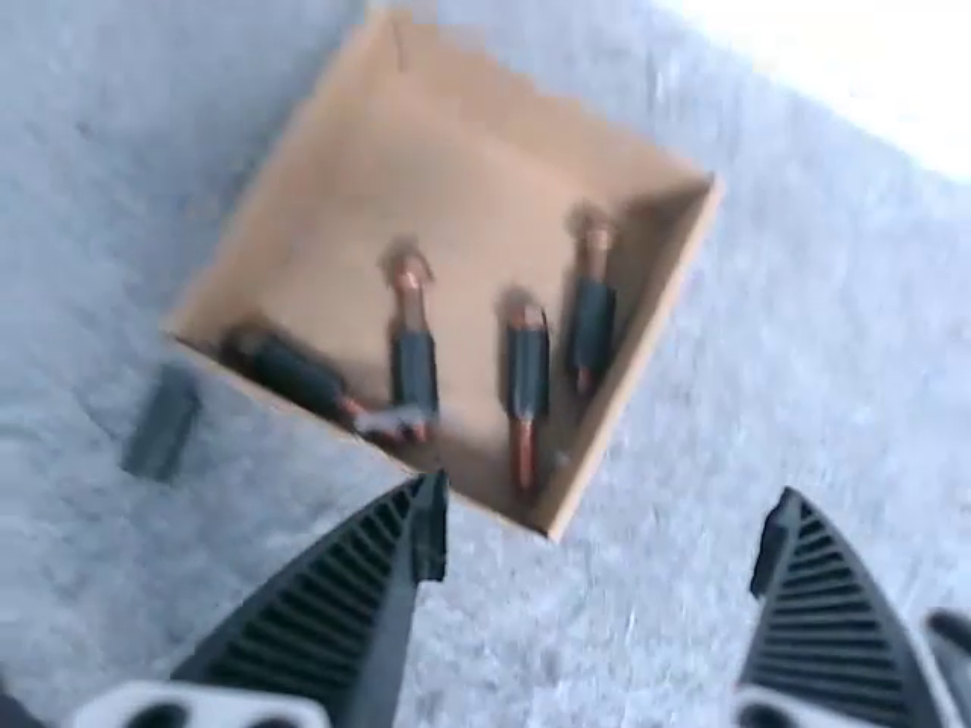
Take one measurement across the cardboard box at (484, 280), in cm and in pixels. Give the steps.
True size ≈ 15.3 cm
Endpoints: (266, 165), (644, 364)
Size in the image = √((644 − 266)² + (364 − 165)²) = 427 px
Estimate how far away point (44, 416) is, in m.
0.27
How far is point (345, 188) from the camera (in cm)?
30.0
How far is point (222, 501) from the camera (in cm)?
27.1
